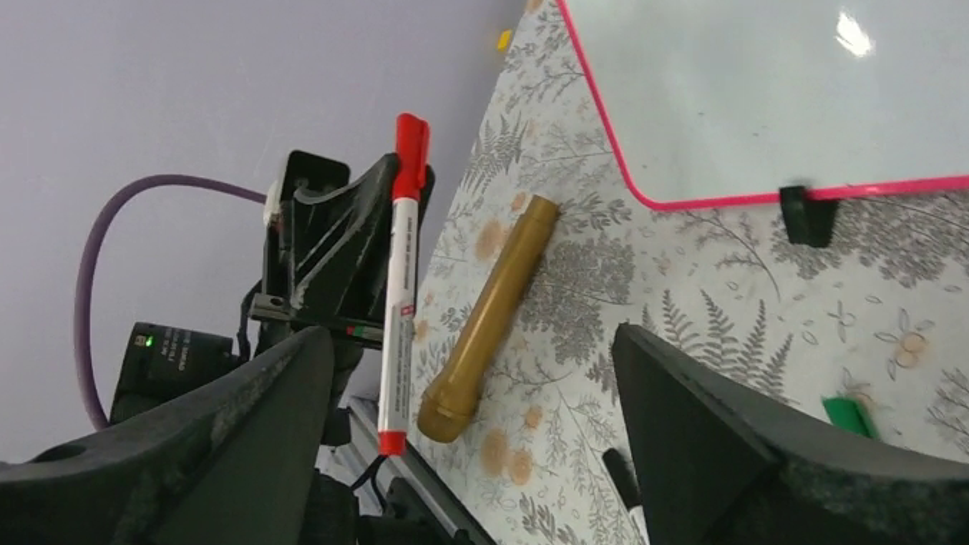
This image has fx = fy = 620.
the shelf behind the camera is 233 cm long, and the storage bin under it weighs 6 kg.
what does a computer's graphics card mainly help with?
drawing images on the screen
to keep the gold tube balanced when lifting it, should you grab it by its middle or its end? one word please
middle
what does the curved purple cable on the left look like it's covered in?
it looks like it's covered in flexible plastic or rubber.
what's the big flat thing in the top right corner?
a whiteboard with a pink edge
whats the distance to the marker at (400, 289) from the gripper fingers
(in m)
approx. 0.097 m
Would the gripper still be short of the gold cylinder at (488, 319) after advancing 0.1 m in the direction it points? Write 1 for yes and 0 for no.
1
What's the sideways correction so the jaws line up with the gold cylinder at (488, 319), in m?
0.012 m to the right
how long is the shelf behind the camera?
the shelf is 233 cm long.
